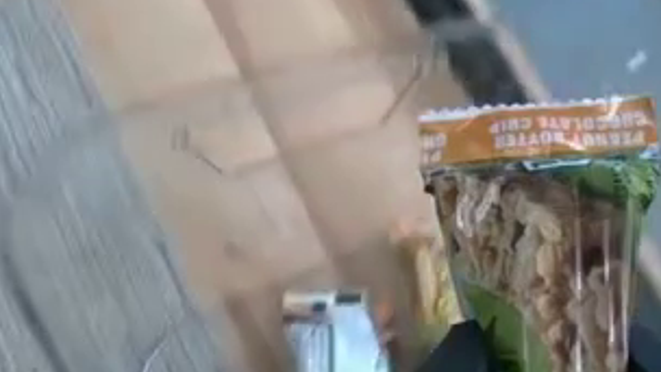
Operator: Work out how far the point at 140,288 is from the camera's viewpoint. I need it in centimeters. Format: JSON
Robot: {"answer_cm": 27.4}
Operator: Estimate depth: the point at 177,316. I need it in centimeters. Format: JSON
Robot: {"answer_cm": 26.9}
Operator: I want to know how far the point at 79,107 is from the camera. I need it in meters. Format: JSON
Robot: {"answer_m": 0.315}
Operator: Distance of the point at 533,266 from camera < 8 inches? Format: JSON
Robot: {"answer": true}
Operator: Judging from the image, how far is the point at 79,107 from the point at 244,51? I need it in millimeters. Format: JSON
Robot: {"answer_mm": 75}
